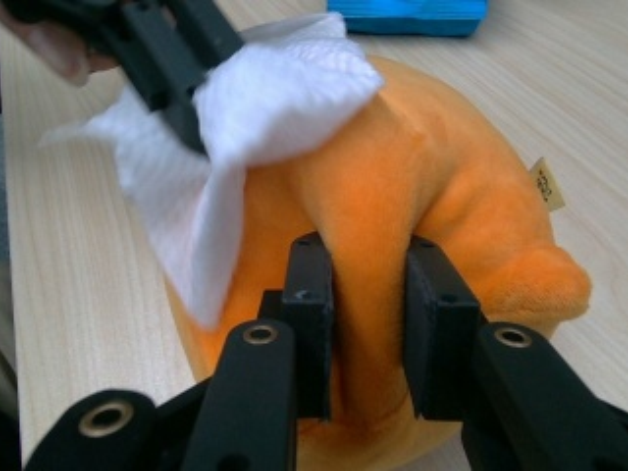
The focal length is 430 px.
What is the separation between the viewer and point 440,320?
71 millimetres

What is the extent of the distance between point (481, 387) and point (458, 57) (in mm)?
281

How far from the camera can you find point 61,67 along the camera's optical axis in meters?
0.14

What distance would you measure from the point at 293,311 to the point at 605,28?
356 mm

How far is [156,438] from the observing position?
57 millimetres

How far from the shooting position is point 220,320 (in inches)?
4.11

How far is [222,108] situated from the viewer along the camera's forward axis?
0.10 m

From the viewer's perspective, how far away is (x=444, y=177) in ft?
0.32

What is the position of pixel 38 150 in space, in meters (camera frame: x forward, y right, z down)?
(0.265, -0.172, -0.053)

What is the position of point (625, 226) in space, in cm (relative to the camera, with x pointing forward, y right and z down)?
(20.2, 15.0, -0.4)

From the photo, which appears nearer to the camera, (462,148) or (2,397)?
(462,148)

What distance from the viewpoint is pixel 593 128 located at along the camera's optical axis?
24.4 centimetres

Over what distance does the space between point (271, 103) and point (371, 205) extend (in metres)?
0.03

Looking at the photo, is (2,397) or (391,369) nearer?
(391,369)

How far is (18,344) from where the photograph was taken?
18.6 cm

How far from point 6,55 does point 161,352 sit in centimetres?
30.5

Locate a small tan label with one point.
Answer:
[546,183]

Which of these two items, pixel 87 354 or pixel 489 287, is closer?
pixel 489 287
